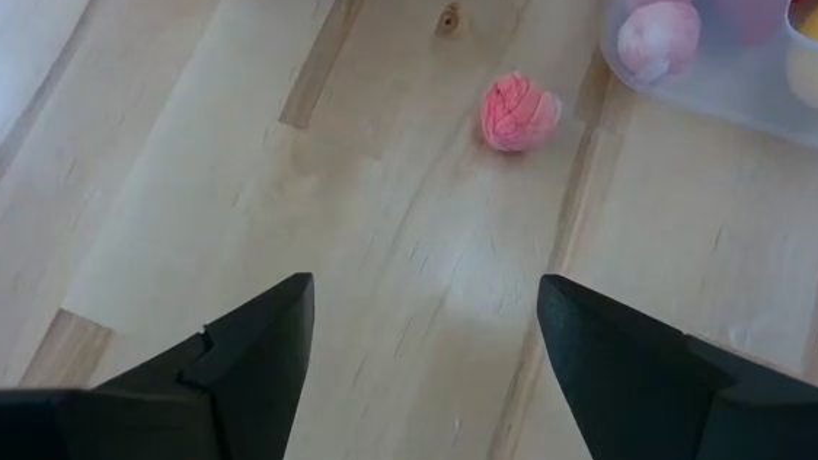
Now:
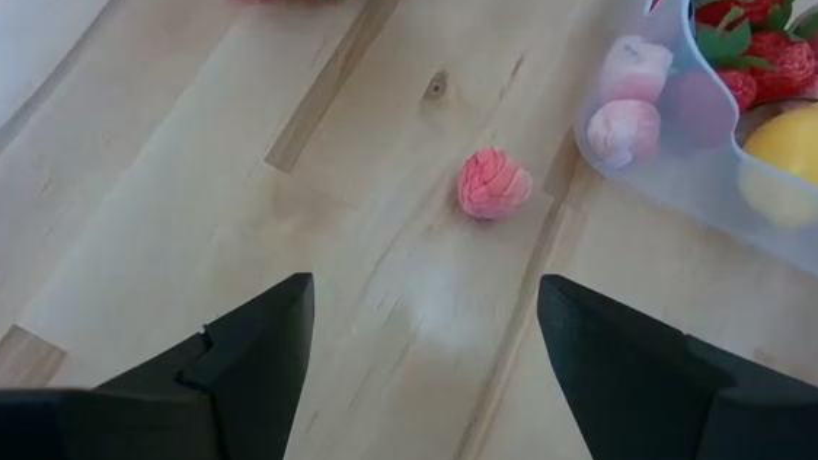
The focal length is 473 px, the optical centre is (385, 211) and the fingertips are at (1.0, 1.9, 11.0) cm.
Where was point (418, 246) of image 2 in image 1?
[446, 189]
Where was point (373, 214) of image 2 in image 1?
[395, 161]
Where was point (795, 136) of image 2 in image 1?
out of view
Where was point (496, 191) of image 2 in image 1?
[522, 119]
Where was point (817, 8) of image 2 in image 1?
out of view
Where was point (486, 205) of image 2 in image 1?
[513, 136]
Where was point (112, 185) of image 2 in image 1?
[132, 163]
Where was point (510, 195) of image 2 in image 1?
[537, 122]
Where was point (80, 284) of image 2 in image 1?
[115, 264]
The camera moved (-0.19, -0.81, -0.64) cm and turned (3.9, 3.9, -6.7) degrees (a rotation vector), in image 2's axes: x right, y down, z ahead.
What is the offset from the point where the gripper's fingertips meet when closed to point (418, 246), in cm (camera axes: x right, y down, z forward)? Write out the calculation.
In image 1: (446, 189)
Lens distortion: small
Without the rotation = (446, 189) rotated by (-3.9, -3.9, 6.7) degrees = (414, 227)
Disparity in y = 227 − 246 = -19 px
Pixels from centre = 227 − 211 = 16 px
Depth = (focal length × move down − pixels from centre × move ahead) / disparity = (473 × (-0.81) − 16 × (-0.64)) / (-19) = (-383.13 − (-10.24)) / (-19) = -372.89 / (-19) = 19.6 cm
Right of the camera = (x − centre x) × depth / focal length = (418 − 385) × 19.6 / 473 = 1.4 cm
Down from the camera = (y − centre y) × depth / focal length = (246 − 211) × 19.6 / 473 = 1.5 cm
Offset = (right, down, depth) − fingertips = (1.4, 1.5, 19.6) − (1.0, 1.9, 11.0) = (0.4, -0.4, 8.6) cm
If I closed now, would that point be between the fingertips? no
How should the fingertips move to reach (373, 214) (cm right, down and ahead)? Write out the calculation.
In image 1: (395, 161)
Lens distortion: small
Without the rotation = (395, 161) rotated by (-3.9, -3.9, 6.7) degrees = (367, 193)
Disparity in y = 193 − 214 = -21 px
Pixels from centre = 193 − 211 = -18 px
Depth = (focal length × move down − pixels from centre × move ahead) / disparity = (473 × (-0.81) − (-18) × (-0.64)) / (-21) = (-383.13 − 11.52) / (-21) = -394.65 / (-21) = 18.8 cm
Right of the camera = (x − centre x) × depth / focal length = (373 − 385) × 18.8 / 473 = -0.5 cm
Down from the camera = (y − centre y) × depth / focal length = (214 − 211) × 18.8 / 473 = 0.1 cm
Offset = (right, down, depth) − fingertips = (-0.5, 0.1, 18.8) − (1.0, 1.9, 11.0) = (-1.5, -1.8, 7.8) cm
If I closed now, would that point be between the fingertips? no
